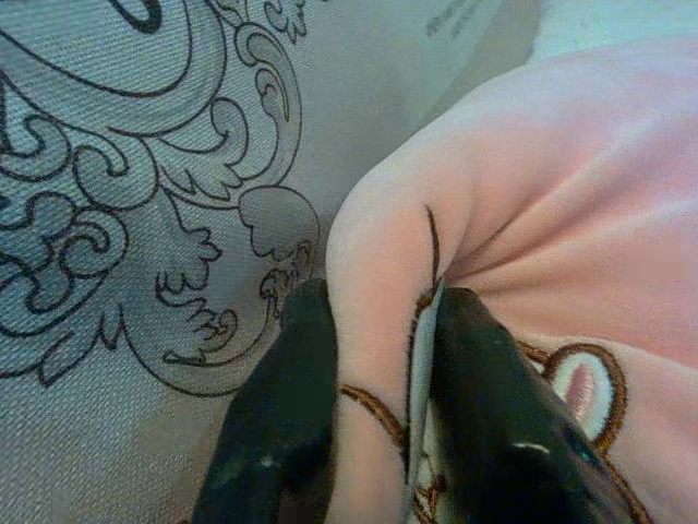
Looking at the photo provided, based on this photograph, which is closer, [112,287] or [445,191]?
[445,191]

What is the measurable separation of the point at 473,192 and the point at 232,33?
0.375ft

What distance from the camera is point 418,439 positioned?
2.52 inches

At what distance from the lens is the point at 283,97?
17.3 centimetres

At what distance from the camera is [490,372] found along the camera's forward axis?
0.203ft

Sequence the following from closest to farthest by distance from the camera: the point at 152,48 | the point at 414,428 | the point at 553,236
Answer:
the point at 414,428, the point at 553,236, the point at 152,48

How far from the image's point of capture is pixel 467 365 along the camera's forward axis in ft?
0.209

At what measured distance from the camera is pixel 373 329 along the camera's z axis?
6.5cm

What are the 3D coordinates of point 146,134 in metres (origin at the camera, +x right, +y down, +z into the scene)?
(-0.058, -0.036, 0.120)

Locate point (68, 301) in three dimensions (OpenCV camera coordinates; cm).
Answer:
(-6.8, 0.9, 10.2)

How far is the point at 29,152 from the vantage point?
0.096m

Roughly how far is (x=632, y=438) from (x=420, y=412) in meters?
0.040

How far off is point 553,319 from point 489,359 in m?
0.038

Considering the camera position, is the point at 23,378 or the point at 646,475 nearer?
the point at 646,475

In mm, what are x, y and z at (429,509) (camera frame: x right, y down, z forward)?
(12, 39, 68)

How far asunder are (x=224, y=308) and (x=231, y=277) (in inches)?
0.41

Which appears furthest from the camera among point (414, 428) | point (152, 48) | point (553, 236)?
point (152, 48)

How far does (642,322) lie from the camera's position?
0.089m

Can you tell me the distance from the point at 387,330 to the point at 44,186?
0.284 ft

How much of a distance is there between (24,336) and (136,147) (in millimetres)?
54

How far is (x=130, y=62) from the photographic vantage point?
0.117 metres

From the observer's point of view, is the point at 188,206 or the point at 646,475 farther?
the point at 188,206

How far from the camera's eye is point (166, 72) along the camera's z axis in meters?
0.127
